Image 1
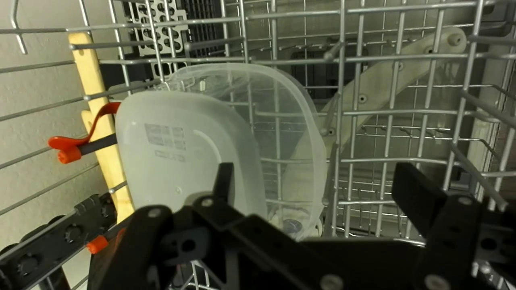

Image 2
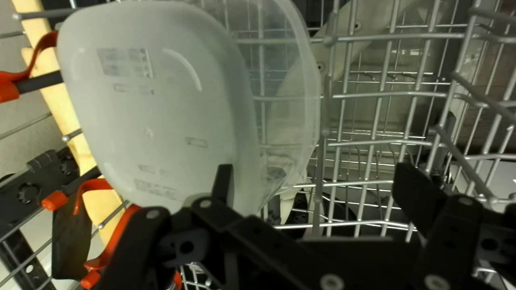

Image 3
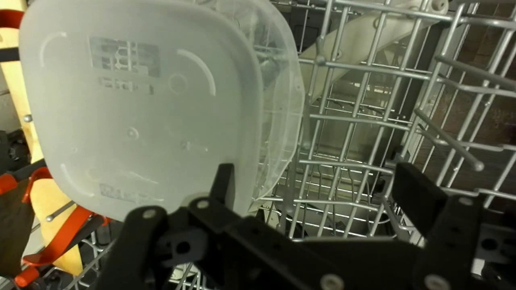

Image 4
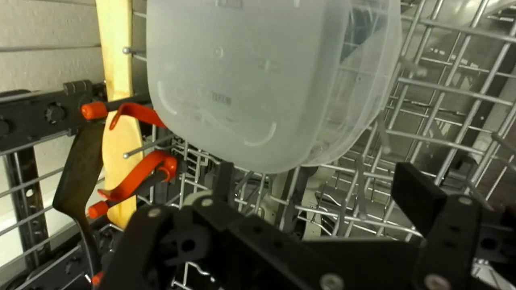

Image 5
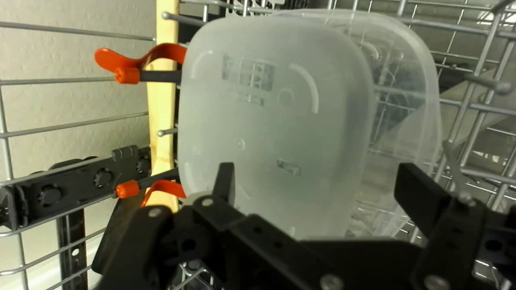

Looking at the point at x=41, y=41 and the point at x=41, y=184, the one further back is the point at x=41, y=41.
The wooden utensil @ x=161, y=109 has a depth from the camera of 31 cm.
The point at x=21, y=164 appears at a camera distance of 37 cm.
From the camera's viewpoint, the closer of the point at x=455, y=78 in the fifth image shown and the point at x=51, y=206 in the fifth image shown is the point at x=51, y=206 in the fifth image shown.
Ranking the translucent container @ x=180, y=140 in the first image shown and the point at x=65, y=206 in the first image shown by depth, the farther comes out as the point at x=65, y=206 in the first image shown.
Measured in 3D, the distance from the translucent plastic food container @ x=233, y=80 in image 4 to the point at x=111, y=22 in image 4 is 19 cm.
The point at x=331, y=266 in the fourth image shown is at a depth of 8 cm.
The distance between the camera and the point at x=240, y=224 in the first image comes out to 9 cm.
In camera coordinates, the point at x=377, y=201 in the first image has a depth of 27 cm.
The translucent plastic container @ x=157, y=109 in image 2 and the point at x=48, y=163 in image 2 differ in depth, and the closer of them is the translucent plastic container @ x=157, y=109 in image 2.
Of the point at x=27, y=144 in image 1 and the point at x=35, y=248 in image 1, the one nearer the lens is the point at x=35, y=248 in image 1.
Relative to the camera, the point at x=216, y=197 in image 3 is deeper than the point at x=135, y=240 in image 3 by 3 cm.
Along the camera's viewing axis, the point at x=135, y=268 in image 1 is 8 cm out.
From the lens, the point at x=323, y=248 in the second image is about 9 cm away.
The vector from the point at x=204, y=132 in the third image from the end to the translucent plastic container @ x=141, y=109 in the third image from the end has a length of 4 cm.
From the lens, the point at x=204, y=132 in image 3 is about 16 cm away.
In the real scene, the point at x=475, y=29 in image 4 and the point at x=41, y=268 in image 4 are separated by 47 cm, point to point.
